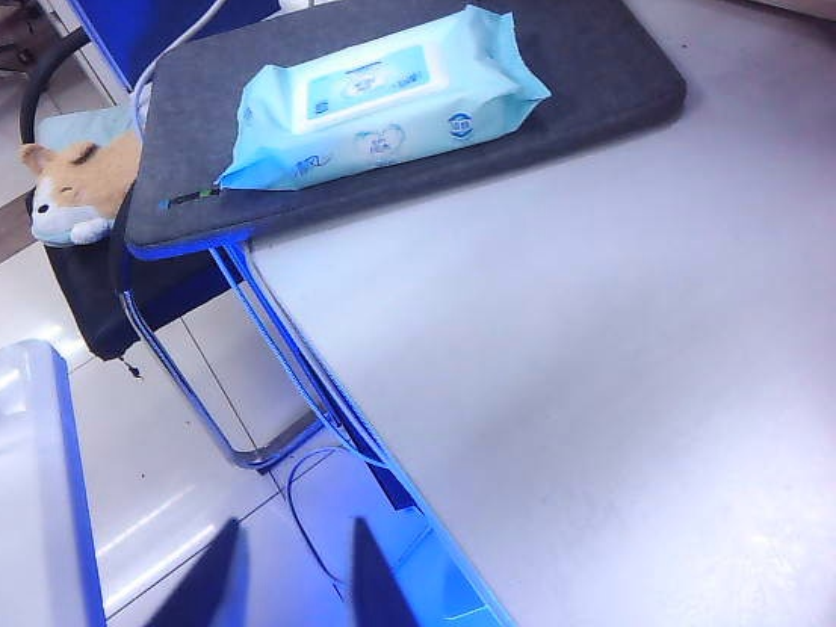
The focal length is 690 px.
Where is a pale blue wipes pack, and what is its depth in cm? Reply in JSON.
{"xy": [437, 86], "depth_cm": 46.5}
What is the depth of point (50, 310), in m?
1.885
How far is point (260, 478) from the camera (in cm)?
132.5
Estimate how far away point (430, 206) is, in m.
0.489
